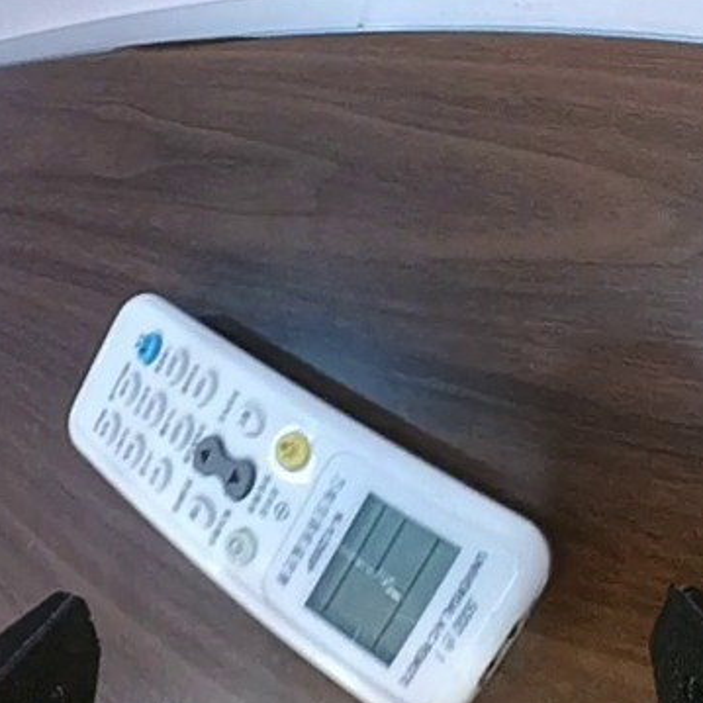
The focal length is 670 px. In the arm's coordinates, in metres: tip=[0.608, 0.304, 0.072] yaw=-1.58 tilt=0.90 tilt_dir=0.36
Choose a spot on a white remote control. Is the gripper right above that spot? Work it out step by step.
White remote control: at (388, 572)
Where the gripper would land: (438, 624)
Error right in the picture ≈ -0.010 m
Error up in the picture ≈ 0.011 m
Picture right, in the arm's axes = (cos(yaw), sin(yaw)) = (cos(-1.58), sin(-1.58)) = (-0.009, -1.000)
Picture up, in the arm's axes = (-sin(yaw), cos(yaw)) = (1.000, -0.009)
Move = error right * picture right + error up * picture up = -0.010 * (-0.009, -1.000) + 0.011 * (1.000, -0.009) = (0.011, 0.010) m
Target = tip + move = (0.608, 0.304) + (0.011, 0.010) = (0.619, 0.314) m
Length of the move = sqrt(0.011^2 + 0.010^2) = 0.015 m
Lined up (within 0.02 m)? 0.015 < 0.02, so yes
